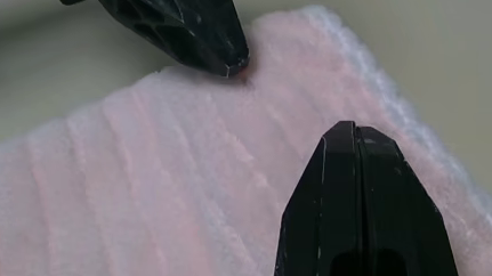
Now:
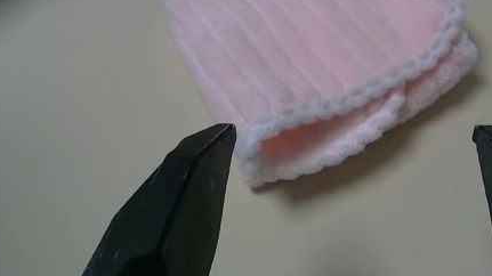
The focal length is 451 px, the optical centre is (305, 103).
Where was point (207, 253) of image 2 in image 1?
on the gripper
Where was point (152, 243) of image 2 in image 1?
on the gripper
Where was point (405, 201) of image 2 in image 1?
out of view
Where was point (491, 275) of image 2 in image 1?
out of view
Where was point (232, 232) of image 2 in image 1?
out of view
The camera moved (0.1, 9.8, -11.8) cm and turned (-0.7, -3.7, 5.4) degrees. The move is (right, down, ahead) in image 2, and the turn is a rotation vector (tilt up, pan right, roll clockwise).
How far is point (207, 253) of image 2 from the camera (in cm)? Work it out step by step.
In image 1: it moves with the camera, so can't triangulate
Depth by eye ≈ 10.2 cm
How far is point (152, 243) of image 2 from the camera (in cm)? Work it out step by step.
In image 1: it moves with the camera, so can't triangulate
Depth by eye ≈ 7.8 cm
